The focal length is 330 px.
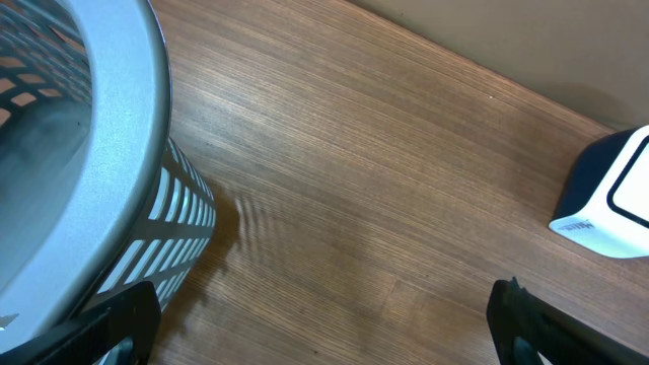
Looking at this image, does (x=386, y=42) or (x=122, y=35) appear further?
(x=386, y=42)

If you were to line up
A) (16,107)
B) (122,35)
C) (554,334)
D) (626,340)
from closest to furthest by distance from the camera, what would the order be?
(554,334)
(122,35)
(16,107)
(626,340)

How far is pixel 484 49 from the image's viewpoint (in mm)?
397

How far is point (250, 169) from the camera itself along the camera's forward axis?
1.219 feet

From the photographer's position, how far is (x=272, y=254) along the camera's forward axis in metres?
0.355

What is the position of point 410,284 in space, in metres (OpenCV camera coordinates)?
(0.093, 0.110, 0.358)

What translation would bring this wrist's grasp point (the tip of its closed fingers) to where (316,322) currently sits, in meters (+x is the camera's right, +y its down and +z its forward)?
(-0.007, 0.113, 0.250)

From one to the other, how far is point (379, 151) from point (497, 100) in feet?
0.539

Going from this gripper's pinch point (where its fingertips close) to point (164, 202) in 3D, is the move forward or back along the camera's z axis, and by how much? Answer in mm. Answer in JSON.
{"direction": "forward", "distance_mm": 65}

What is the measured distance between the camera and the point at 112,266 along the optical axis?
0.277 feet

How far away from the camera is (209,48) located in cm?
39.6

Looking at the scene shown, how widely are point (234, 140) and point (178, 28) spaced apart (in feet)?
0.524

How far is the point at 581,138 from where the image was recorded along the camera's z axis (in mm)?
401

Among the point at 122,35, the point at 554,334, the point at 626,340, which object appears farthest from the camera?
the point at 626,340

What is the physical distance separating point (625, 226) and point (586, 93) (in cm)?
16.5

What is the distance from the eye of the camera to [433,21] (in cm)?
39.6

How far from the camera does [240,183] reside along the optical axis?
36.8 cm

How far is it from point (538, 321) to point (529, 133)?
1.293 ft

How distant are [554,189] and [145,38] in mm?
440

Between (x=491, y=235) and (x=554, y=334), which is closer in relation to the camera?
(x=554, y=334)

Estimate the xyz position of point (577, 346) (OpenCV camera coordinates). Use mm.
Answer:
(49, 31, 63)

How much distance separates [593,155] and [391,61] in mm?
247

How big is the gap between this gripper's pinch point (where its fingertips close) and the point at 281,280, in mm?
269

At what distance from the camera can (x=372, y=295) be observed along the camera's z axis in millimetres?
353

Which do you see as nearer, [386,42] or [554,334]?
[554,334]

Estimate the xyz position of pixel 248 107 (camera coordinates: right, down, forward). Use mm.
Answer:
(-89, -88, 385)

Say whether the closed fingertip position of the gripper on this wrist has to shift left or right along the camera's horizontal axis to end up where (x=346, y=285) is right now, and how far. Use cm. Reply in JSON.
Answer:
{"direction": "right", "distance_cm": 2.4}
